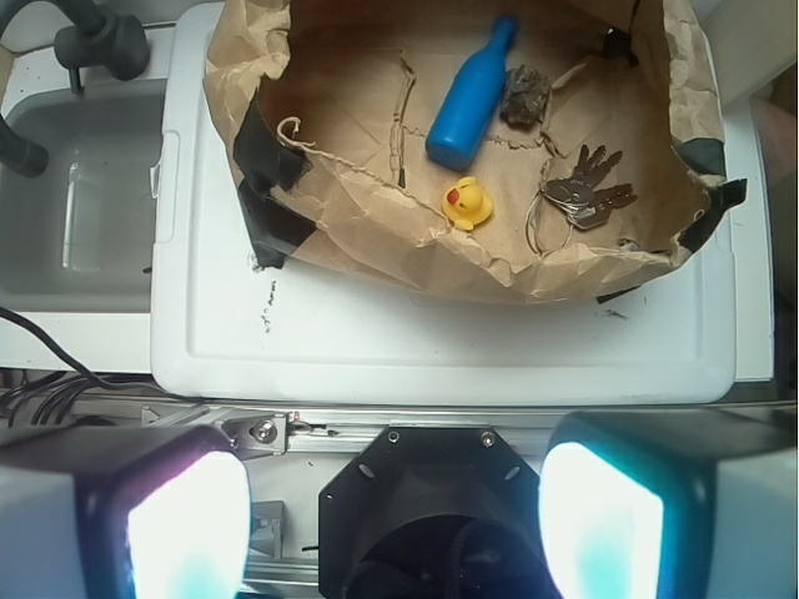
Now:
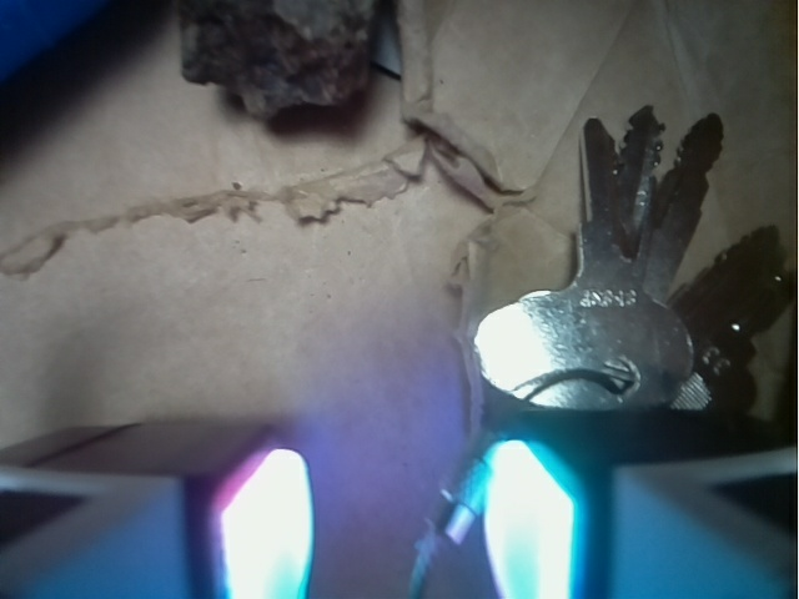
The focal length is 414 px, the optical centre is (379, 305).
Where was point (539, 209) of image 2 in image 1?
[567, 161]
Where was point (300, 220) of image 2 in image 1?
[510, 147]
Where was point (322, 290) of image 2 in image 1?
[510, 163]
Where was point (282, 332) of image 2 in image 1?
[499, 169]
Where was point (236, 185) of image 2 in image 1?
[498, 135]
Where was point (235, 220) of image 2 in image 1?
[496, 142]
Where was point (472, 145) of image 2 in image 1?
[554, 141]
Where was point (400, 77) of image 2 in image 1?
[542, 122]
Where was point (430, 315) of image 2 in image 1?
[533, 176]
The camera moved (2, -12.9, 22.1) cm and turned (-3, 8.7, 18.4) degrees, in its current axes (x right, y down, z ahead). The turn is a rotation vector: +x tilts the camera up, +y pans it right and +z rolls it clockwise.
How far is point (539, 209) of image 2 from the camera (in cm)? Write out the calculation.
Match in image 1: (567, 161)
Lens distortion: small
Corrected for the turn = (567, 161) rotated by (3, -8.7, -18.4) degrees = (444, 102)
Parallax in y = 102 − 209 = -107 px
Pixels from centre = 102 − 305 = -203 px
Depth = (focal length × move down − pixels from centre × move ahead) / parallax = (414 × (-12.9) − (-203) × 22.1) / (-107) = (-5340.6 − (-4486.3)) / (-107) = -854.3 / (-107) = 8.0 cm
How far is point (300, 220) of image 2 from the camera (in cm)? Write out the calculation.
Match in image 1: (510, 147)
Lens distortion: small
Corrected for the turn = (510, 147) rotated by (3, -8.7, -18.4) degrees = (388, 103)
Parallax in y = 103 − 220 = -117 px
Pixels from centre = 103 − 305 = -202 px
Depth = (focal length × move down − pixels from centre × move ahead) / parallax = (414 × (-12.9) − (-202) × 22.1) / (-117) = (-5340.6 − (-4464.2)) / (-117) = -876.4 / (-117) = 7.5 cm
